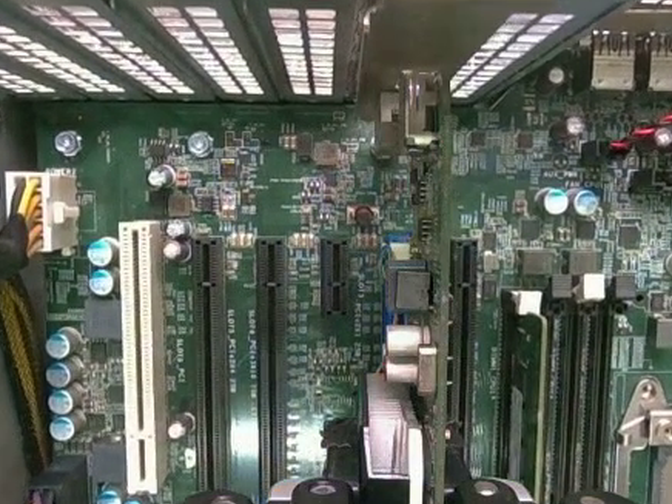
Would you say the motherboard at pixel <313, 259> is behind point <185, 37>, depth-wise, from the camera's view?
(A) Yes
(B) No
A
Point <168, 452> is how far from the motherboard at pixel <313, 259>?
(A) 3.3 cm
(B) 5.2 cm
(C) 8.1 cm
C
Relative to the camera, is point <288, 20> nearer than point <26, 285>?
(A) Yes
(B) No
A
How far off is point <310, 284> from whoever took this picture?
(A) 20.1 cm
(B) 28.7 cm
A
Tell me how far into the scene point <349, 253> sits, measured from the camera.
(A) 6.3 cm
(B) 3.6 cm
(C) 20.0 cm
(D) 11.3 cm
C
